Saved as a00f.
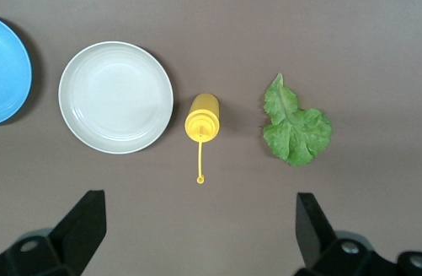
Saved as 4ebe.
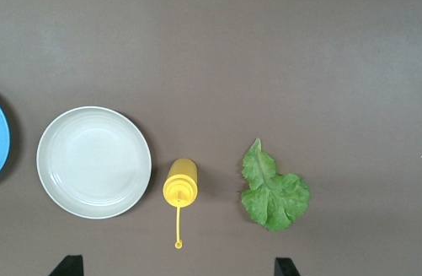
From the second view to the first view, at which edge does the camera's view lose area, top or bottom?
top
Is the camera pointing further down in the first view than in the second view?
yes
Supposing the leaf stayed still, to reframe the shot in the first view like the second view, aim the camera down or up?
up
